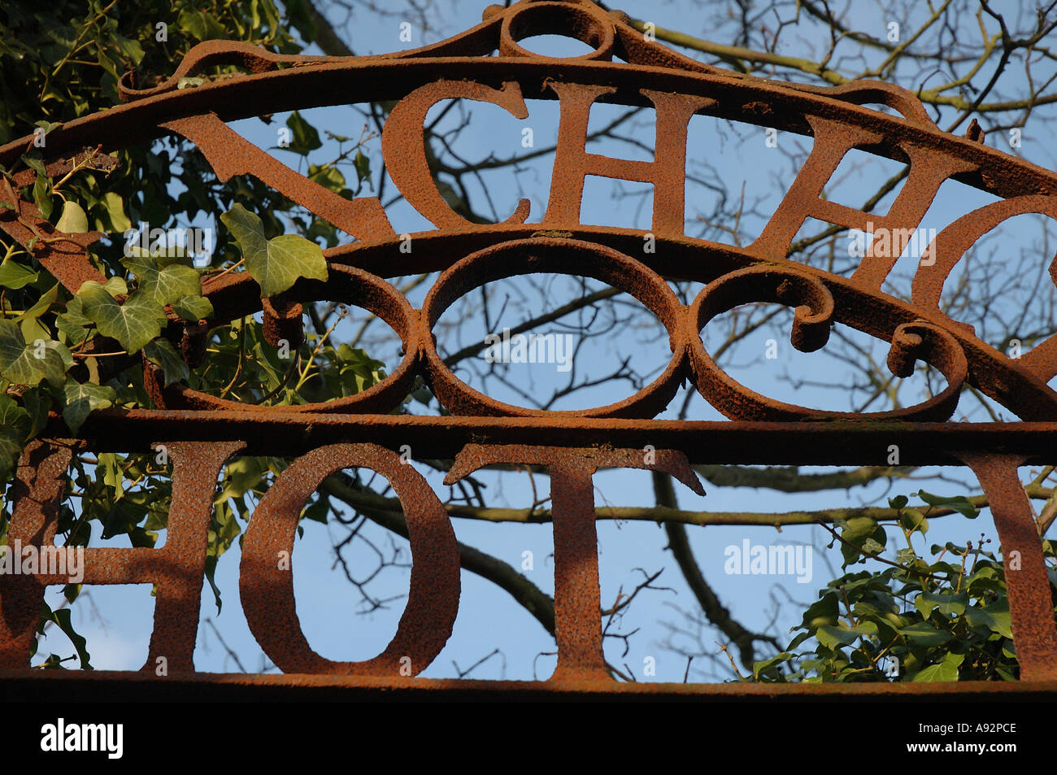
Question: Which of the point at (615,31) and the letter o at (279,585) is at the front, depth-wise?
Answer: Looks like the letter o at (279,585).

Question: Distance from the letter o at (279,585) to the oval scroll ornament at (812,341)? Use metres.
Answer: Approximately 0.44 m.

Question: Which one's further back, the point at (452,52) or the oval scroll ornament at (812,341)?
Answer: The point at (452,52) is the farther one.

Question: Could you estimate how far the ivy leaf at (274,253) is from the camera? Use metres.
Answer: The depth is 1.31 m.

Question: What is the distance between the camera and the point at (25,352)? Use metres.
Answer: That's 1.25 m.

Question: Quick one: depth of the point at (885,129)? Use metres.
Answer: The camera is 1.49 m from the point at (885,129).

